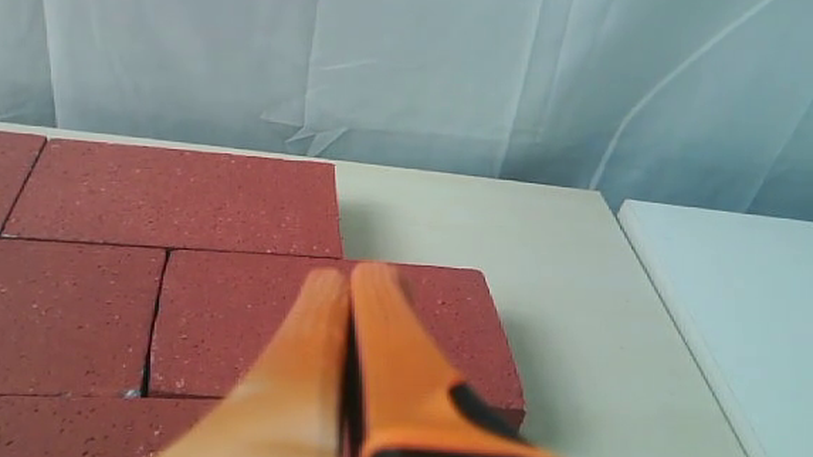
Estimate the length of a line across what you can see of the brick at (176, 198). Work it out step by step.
True span ≈ 23.2 cm
Edges: (26, 187), (337, 210)
Apparent span = √((337 − 26)² + (210 − 187)²) = 312 px
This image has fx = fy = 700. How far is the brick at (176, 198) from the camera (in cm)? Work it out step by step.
Distance from the camera = focal length × true span / apparent span = 700 × 23.2 / 312 = 52.1 cm
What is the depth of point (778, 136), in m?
0.751
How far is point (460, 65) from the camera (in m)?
0.691
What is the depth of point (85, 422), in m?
0.378
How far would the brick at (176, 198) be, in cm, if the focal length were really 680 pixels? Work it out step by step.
Distance from the camera = focal length × true span / apparent span = 680 × 23.2 / 312 = 50.6 cm
